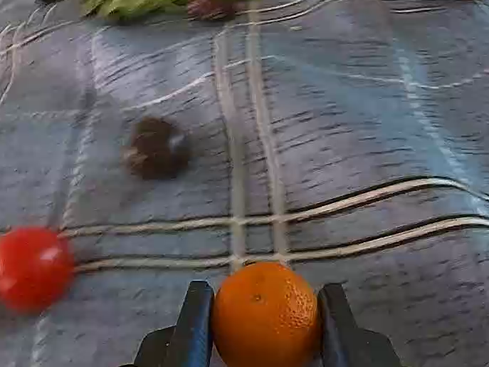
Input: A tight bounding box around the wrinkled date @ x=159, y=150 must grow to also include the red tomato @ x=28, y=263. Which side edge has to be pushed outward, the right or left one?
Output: left
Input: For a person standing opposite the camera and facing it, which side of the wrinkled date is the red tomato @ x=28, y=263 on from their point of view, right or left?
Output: right
